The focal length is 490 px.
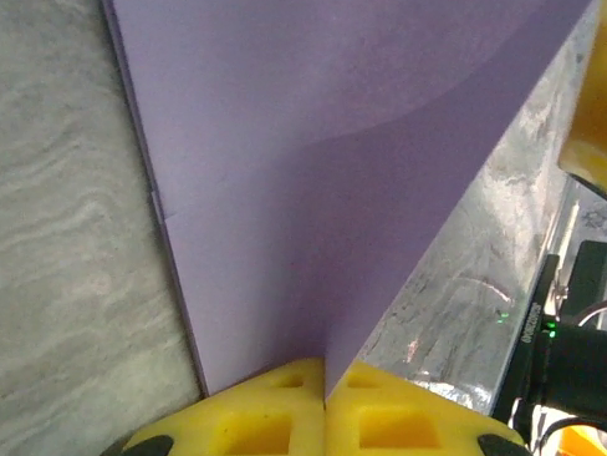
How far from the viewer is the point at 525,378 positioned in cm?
32.0

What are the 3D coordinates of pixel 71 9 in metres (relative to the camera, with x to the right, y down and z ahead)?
(-0.027, -0.025, 0.055)

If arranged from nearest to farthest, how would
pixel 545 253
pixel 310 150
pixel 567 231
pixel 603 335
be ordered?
pixel 310 150 < pixel 603 335 < pixel 545 253 < pixel 567 231

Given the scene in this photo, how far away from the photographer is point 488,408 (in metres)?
0.28

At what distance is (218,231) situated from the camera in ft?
0.25

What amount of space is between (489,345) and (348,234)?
201 millimetres

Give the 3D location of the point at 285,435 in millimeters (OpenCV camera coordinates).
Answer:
(-3, 30, 72)

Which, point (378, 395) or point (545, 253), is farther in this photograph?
point (545, 253)

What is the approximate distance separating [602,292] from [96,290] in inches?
22.68

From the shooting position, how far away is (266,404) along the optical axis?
73 mm

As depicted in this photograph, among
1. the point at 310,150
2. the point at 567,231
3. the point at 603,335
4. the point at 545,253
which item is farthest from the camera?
the point at 567,231

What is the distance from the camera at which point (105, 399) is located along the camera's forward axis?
6.6 centimetres

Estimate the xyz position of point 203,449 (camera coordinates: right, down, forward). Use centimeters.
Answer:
(-1.3, 2.8, 6.4)

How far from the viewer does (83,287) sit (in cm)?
6.2

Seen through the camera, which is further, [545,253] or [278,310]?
[545,253]

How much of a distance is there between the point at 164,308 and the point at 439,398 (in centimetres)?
4.3

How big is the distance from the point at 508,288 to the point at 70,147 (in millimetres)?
276

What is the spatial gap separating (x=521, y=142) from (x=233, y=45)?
24.6 cm

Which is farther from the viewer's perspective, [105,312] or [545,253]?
[545,253]

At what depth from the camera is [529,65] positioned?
0.09 m

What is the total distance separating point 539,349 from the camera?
0.34 metres

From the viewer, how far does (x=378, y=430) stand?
7.3 centimetres
